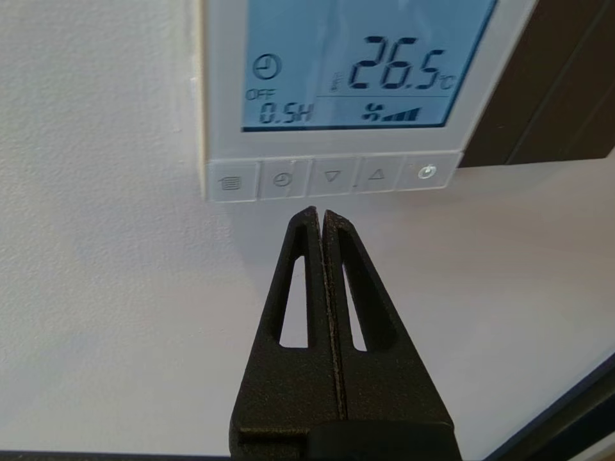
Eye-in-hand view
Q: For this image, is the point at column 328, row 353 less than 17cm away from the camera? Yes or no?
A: Yes.
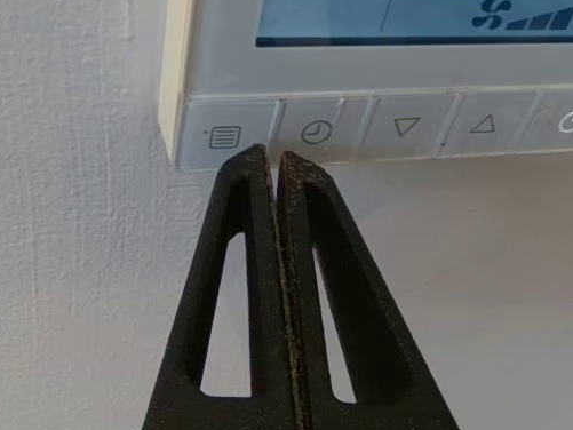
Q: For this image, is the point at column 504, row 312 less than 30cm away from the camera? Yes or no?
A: Yes.
